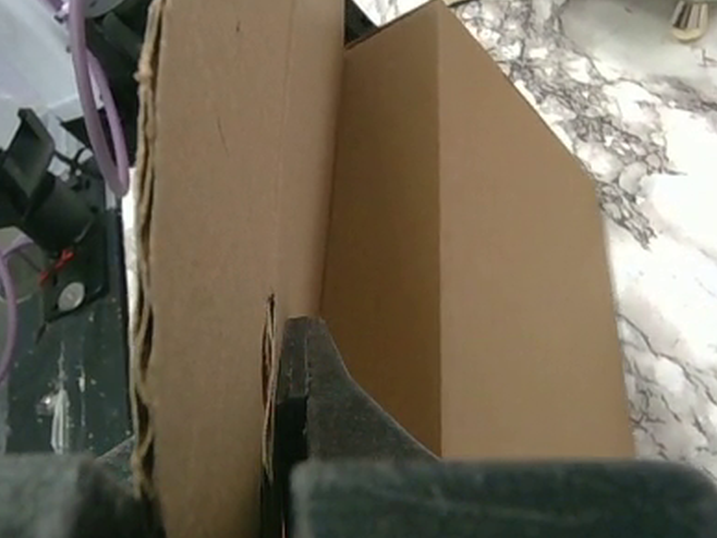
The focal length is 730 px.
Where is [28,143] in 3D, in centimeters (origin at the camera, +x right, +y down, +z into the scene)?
(-28.6, -10.9, 61.0)

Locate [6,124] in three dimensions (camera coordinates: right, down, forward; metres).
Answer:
(-0.289, -0.118, 0.575)

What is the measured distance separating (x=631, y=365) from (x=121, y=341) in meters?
0.40

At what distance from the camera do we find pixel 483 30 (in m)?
0.61

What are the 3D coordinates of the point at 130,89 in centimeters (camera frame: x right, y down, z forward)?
(-15.7, -12.3, 48.6)

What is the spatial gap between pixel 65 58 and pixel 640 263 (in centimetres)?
39.2

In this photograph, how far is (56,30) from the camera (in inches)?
18.30

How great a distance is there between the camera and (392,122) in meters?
0.29

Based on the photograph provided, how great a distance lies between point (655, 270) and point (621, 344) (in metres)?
0.05

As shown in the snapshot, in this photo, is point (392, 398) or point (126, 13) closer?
point (392, 398)

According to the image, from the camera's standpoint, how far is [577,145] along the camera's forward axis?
510mm

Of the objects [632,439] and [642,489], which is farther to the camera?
[632,439]

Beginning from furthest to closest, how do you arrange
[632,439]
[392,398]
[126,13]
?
[126,13] → [632,439] → [392,398]

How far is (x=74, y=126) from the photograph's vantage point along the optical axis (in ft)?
1.70

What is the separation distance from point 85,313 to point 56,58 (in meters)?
0.25

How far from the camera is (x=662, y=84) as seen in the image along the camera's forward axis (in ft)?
1.66

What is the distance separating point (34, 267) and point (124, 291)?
0.445 ft

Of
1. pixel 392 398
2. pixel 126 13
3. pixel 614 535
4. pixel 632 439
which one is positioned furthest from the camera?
pixel 126 13

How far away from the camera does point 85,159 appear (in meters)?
0.75

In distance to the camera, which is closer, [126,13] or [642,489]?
[642,489]

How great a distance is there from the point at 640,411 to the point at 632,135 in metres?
0.19

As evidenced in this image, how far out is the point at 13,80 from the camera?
563 mm

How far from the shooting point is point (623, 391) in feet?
1.33
